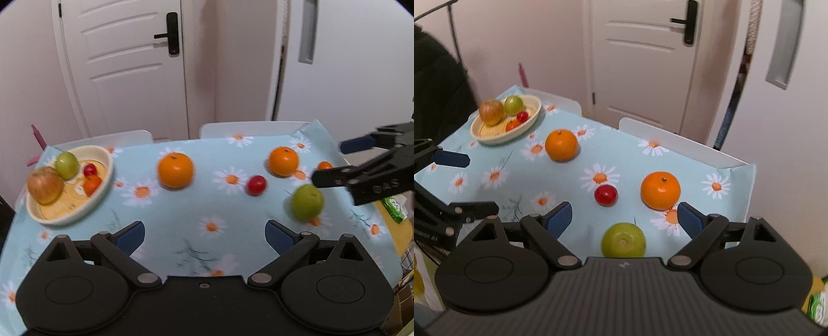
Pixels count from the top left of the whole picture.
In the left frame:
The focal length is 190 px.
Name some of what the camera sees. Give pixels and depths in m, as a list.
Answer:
- daisy tablecloth (165, 220): 0.271 m

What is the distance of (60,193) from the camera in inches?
11.40

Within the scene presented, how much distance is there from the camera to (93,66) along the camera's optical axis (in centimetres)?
91.3

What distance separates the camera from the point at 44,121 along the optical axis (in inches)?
30.72

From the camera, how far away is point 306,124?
0.407m

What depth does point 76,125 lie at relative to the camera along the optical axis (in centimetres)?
113.3

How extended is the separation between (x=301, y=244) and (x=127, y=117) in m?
1.357

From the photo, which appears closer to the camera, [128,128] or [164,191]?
[164,191]

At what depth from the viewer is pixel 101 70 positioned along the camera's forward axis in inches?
37.37

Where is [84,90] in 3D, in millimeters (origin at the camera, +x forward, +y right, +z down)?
(1006, -805, -594)

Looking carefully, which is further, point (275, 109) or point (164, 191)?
point (275, 109)

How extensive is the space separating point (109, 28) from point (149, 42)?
10.90 inches

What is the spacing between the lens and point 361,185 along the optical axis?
11.1 centimetres

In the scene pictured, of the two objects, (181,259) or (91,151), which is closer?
(181,259)

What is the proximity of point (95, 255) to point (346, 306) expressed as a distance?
11.1cm

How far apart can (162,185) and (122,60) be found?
3.441 ft

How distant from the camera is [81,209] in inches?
9.49

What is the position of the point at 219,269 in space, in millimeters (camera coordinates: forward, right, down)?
(218, 18, 110)
